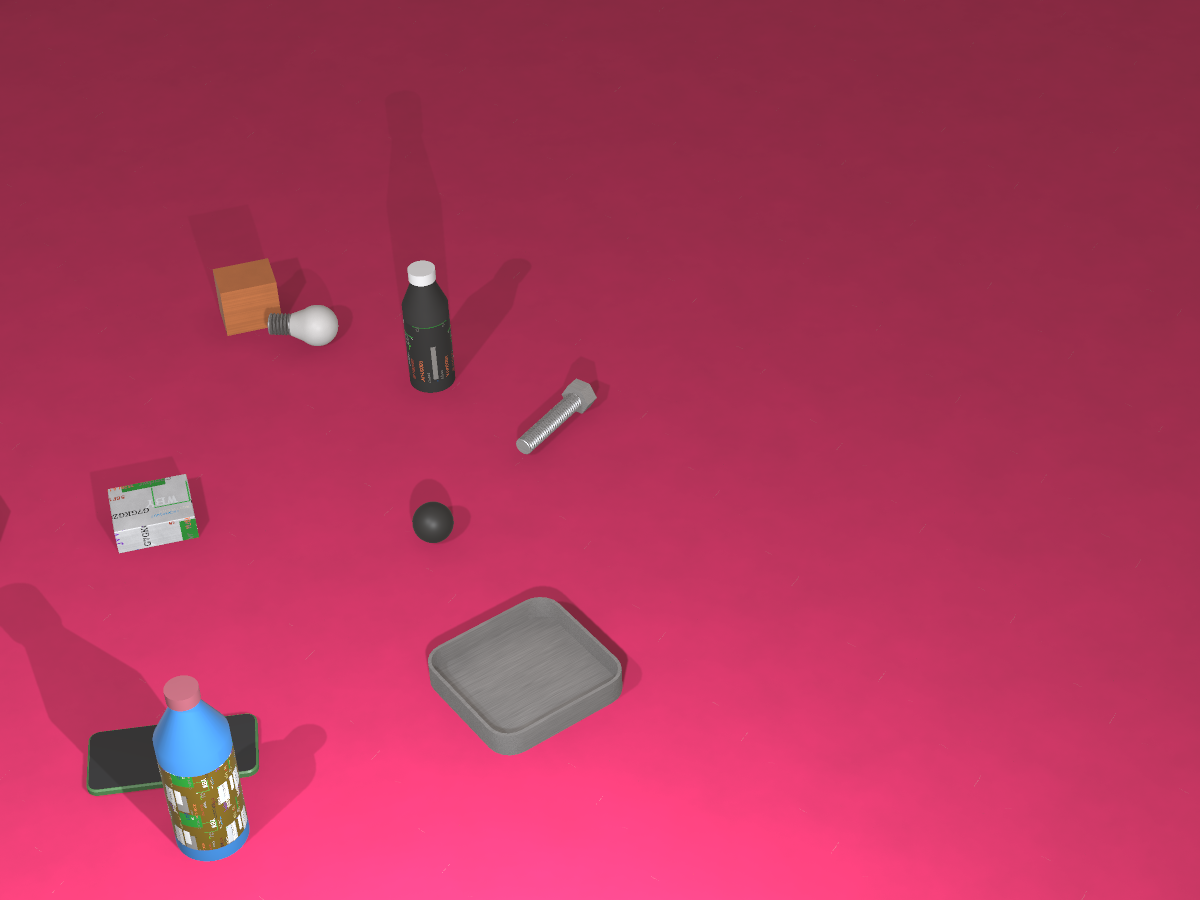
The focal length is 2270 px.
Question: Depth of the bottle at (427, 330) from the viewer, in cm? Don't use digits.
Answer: Two hundred forty-eight centimetres.

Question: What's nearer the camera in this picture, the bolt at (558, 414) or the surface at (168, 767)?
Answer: The surface at (168, 767).

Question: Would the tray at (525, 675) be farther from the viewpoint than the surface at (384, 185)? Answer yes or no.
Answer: No.

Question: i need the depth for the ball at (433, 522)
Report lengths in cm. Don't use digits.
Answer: Two hundred thirty-two centimetres.

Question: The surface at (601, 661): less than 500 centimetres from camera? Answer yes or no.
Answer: Yes.

